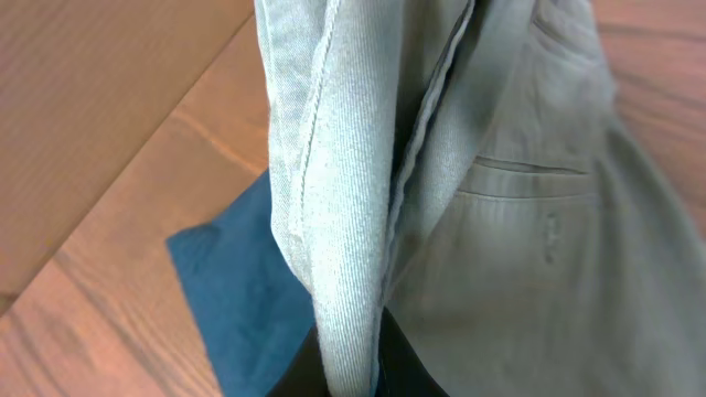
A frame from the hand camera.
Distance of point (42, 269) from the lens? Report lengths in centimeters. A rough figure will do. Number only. 38
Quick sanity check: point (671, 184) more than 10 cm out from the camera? yes
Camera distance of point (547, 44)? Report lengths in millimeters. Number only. 323
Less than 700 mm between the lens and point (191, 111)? yes
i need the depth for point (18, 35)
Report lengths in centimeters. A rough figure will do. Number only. 29
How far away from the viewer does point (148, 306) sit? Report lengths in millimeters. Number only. 327
